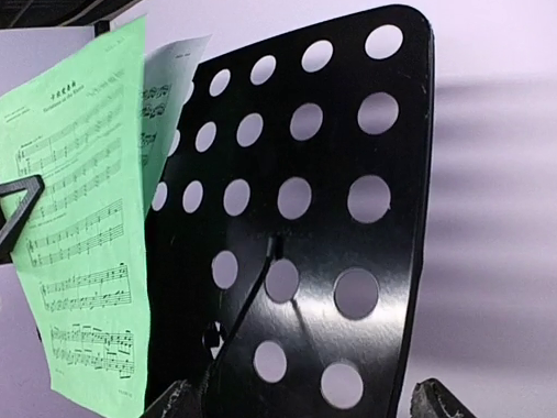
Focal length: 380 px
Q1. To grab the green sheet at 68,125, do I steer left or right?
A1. From what I can see, left.

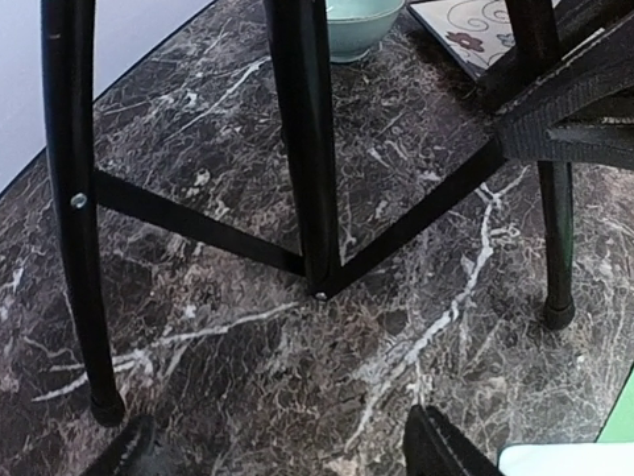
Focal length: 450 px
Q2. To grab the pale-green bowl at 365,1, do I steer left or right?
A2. From what I can see, right.

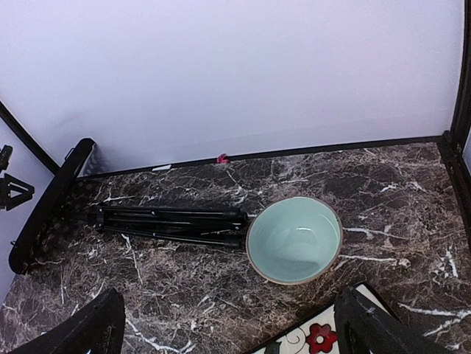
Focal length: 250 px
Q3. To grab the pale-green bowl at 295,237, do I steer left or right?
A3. From what I can see, right.

